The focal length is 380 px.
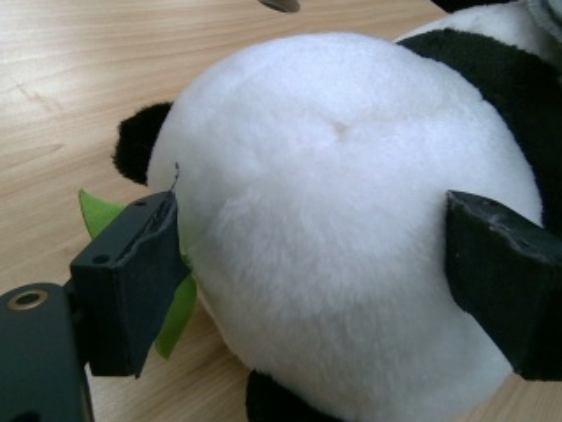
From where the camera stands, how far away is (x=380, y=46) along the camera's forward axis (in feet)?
0.365

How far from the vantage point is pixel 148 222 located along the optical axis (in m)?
0.081

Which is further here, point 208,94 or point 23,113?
point 23,113

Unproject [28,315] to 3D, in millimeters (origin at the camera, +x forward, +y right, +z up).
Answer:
(61, -41, -17)

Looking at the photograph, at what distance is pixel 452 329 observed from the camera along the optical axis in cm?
9.1

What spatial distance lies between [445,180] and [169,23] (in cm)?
26.2

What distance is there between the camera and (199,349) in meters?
0.152

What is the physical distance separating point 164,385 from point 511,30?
0.563ft

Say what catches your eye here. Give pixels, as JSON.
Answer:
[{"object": "green leaf", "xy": [99, 213]}]

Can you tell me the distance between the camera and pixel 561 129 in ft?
0.402

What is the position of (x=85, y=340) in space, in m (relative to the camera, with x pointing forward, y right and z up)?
(0.066, -0.035, -0.023)

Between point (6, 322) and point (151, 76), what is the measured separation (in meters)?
0.213

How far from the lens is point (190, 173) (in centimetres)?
10.0

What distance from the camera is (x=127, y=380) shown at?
0.137 m

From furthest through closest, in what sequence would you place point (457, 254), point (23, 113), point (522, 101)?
point (23, 113), point (522, 101), point (457, 254)

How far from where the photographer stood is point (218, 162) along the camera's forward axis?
0.316 feet

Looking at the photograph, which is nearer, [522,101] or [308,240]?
[308,240]
